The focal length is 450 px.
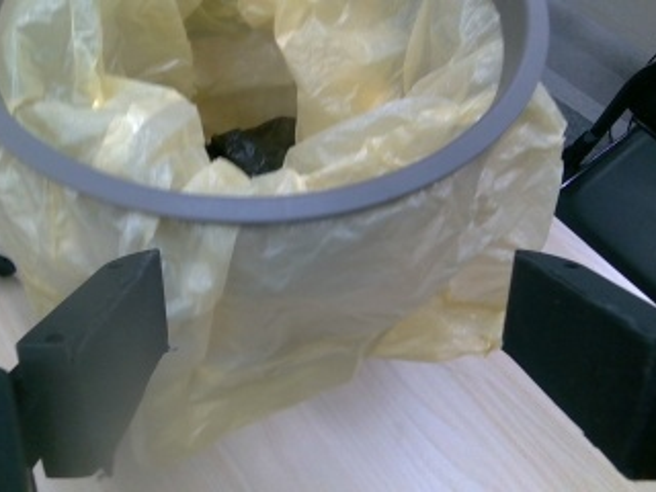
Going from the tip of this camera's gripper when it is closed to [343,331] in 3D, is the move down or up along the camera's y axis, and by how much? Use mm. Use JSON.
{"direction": "down", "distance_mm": 27}

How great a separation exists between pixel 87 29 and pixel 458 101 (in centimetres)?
14.2

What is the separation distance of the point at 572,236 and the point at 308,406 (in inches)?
11.92

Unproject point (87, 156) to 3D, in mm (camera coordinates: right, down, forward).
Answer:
(-77, -29, 137)

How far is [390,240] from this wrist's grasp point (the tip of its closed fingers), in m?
0.026

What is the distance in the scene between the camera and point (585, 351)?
0.080 metres

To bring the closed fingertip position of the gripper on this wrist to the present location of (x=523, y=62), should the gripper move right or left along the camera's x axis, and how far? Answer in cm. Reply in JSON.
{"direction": "right", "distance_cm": 6.3}

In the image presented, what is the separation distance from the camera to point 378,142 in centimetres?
16.1

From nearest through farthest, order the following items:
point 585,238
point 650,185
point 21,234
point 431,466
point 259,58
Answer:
point 21,234 < point 259,58 < point 431,466 < point 585,238 < point 650,185

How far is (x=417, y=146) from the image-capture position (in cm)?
16.1

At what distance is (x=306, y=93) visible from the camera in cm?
21.3

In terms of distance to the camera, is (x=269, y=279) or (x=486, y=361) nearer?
(x=269, y=279)

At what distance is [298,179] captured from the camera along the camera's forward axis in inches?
6.08

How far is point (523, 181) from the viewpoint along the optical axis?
0.578 ft

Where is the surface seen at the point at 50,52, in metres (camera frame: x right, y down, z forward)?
(-0.100, -0.070, 0.152)

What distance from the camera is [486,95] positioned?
0.538 ft

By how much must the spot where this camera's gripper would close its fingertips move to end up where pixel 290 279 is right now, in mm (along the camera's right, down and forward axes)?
(-11, 4, 16)

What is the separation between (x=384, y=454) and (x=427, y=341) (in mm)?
158

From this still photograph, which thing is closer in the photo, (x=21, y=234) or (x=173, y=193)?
(x=173, y=193)

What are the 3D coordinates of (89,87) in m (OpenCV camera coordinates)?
(-0.089, -0.059, 0.159)

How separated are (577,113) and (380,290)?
1.637 meters

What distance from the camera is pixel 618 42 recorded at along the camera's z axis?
1.402m

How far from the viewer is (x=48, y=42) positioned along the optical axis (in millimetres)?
152

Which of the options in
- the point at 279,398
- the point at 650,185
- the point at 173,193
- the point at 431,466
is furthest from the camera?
the point at 650,185

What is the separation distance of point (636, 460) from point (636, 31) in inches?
61.74

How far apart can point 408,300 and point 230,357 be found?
0.069 meters

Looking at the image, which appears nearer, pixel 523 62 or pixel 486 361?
pixel 523 62
